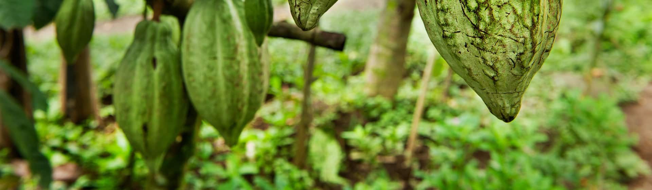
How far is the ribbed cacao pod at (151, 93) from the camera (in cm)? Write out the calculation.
Endpoints: (137, 23), (159, 166)
Real size: about 16.7 cm
Size in pixels = sqrt((159 - 137)^2 + (166 - 23)^2) = 145 px
Focal length: about 470 px
Distance from the camera = focal length * real size / size in pixels = 470 * 16.7 / 145 = 54.1 cm
